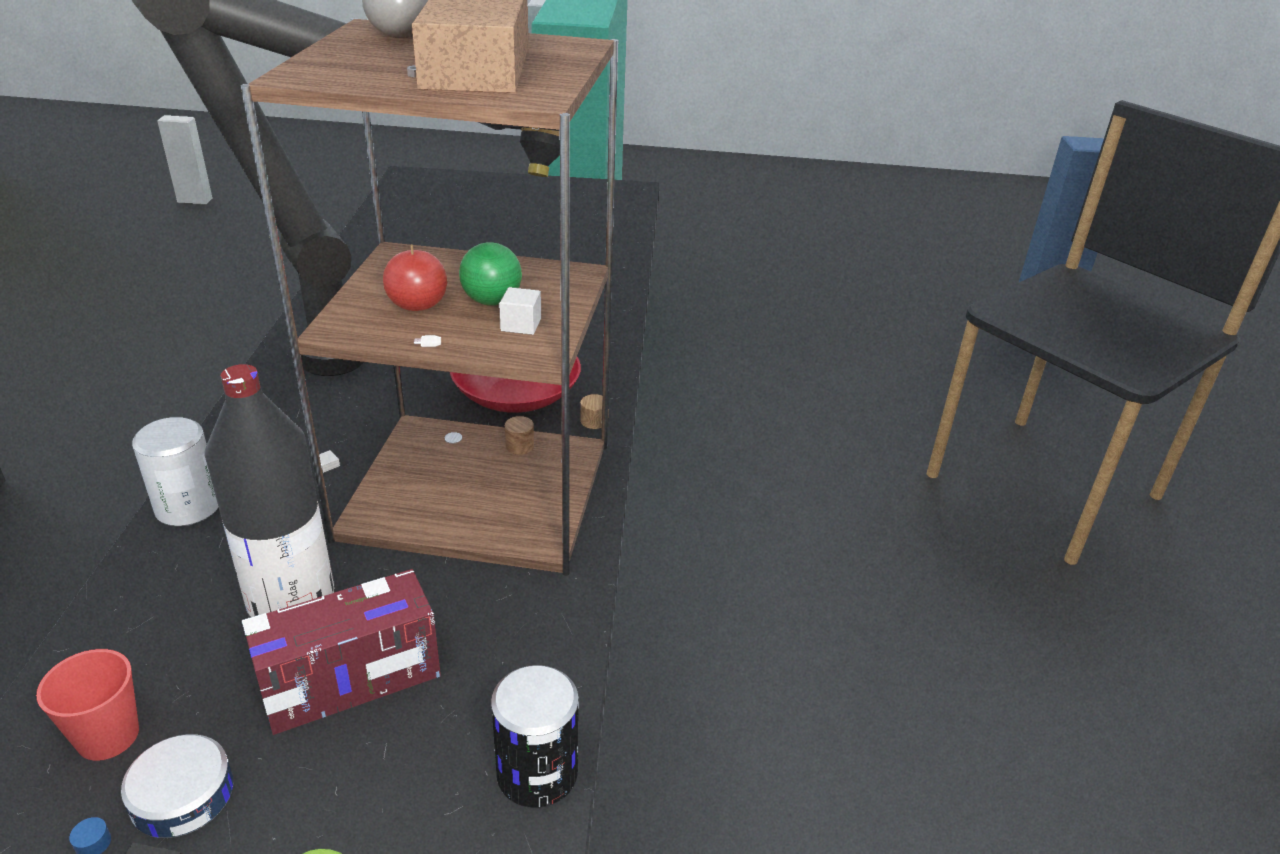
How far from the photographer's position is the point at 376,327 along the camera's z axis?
40.14 inches

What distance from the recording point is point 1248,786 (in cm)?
173.0

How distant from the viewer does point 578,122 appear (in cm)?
239.4

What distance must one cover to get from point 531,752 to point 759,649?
117.6 cm

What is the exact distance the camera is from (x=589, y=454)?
1.278 metres

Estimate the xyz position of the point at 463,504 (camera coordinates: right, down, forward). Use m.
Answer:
(-0.213, 0.094, 1.187)

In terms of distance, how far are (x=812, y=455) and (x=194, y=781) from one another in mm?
1834

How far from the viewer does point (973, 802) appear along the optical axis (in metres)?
1.682

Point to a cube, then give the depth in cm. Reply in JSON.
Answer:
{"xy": [520, 311], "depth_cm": 100.5}

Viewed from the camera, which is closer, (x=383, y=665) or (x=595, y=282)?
(x=383, y=665)

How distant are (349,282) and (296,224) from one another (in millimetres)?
262

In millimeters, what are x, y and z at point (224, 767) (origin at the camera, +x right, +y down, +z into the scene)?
(-363, 297, 858)

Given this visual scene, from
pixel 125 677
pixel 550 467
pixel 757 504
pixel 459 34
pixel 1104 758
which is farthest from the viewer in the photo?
pixel 757 504

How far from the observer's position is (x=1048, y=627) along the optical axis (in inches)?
79.61

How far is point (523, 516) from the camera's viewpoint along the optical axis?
1174 mm

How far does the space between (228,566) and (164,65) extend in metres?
3.930

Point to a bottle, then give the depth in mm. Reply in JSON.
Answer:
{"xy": [266, 498], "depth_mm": 891}

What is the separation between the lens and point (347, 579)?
1095mm

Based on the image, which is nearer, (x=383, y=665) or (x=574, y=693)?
(x=574, y=693)
